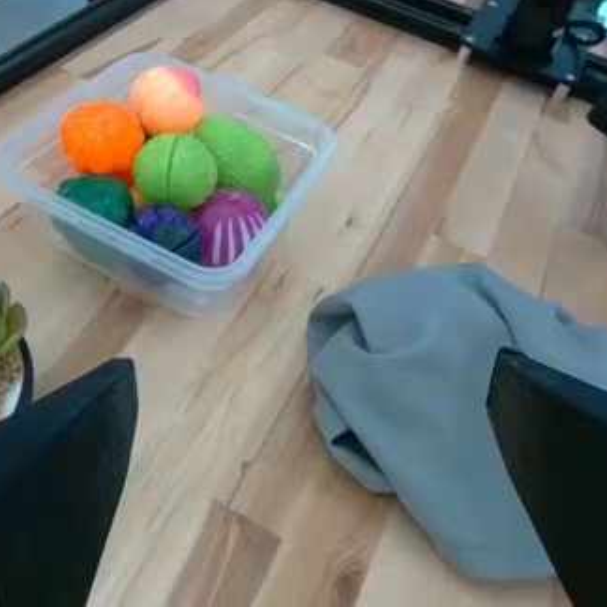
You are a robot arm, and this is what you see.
Is the width of the ribbed orange toy fruit at (100, 126) above 94 millimetres?
[A] No [B] Yes
Answer:
[A] No
How far is the ribbed orange toy fruit at (100, 126) from the grey cloth at (411, 332)?
[A] 222 millimetres [B] 147 millimetres [C] 97 millimetres
Answer:
[A] 222 millimetres
